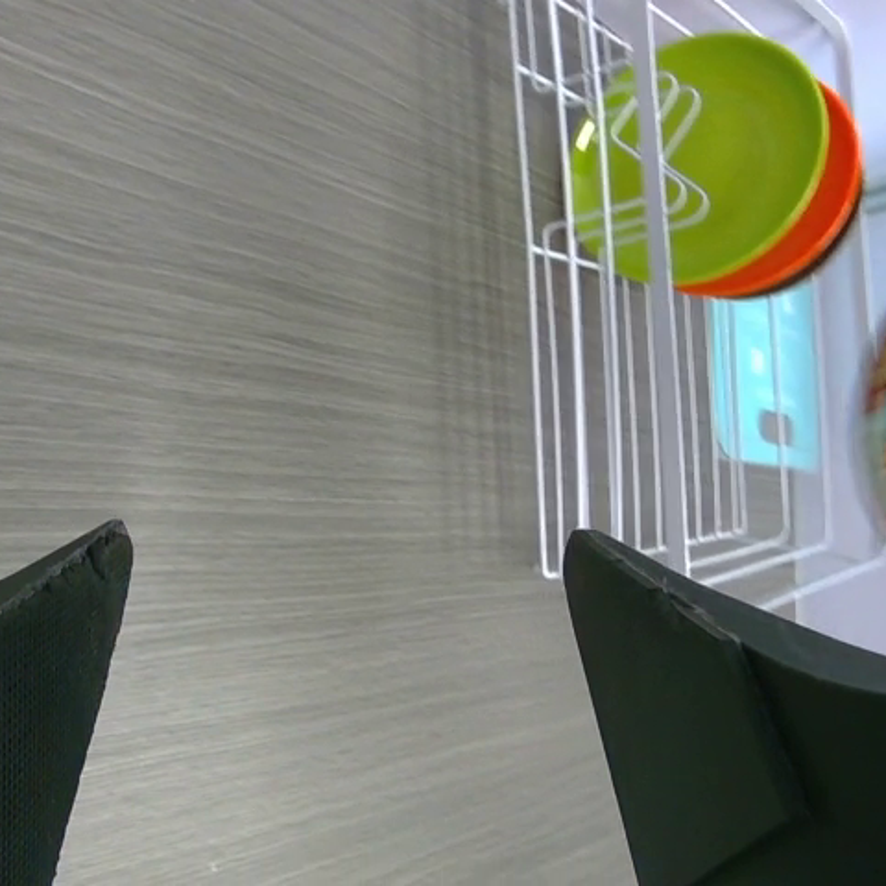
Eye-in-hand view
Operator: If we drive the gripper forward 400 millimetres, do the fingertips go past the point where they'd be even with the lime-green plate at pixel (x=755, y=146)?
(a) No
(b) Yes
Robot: (b)
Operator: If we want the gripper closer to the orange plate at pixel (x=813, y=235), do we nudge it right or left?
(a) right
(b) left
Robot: (a)
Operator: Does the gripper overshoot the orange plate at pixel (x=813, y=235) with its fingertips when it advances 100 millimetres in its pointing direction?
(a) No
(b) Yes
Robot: (a)
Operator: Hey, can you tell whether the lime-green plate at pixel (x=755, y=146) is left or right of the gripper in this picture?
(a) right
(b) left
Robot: (a)
